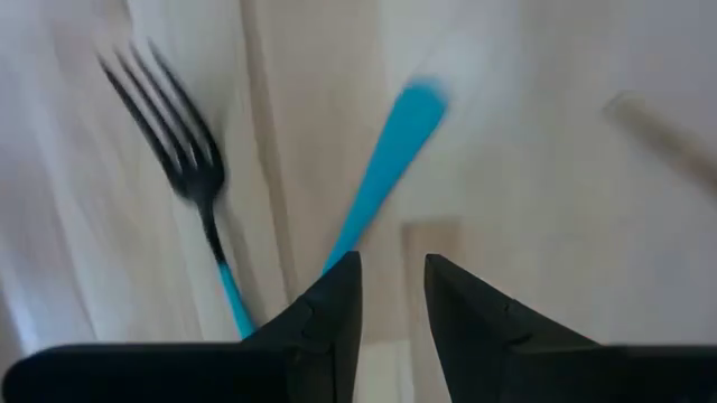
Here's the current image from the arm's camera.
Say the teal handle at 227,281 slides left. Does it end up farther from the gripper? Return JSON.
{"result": true}

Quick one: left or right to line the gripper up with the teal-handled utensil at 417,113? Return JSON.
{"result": "right"}

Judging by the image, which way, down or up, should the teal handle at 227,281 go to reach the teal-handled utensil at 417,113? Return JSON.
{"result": "up"}

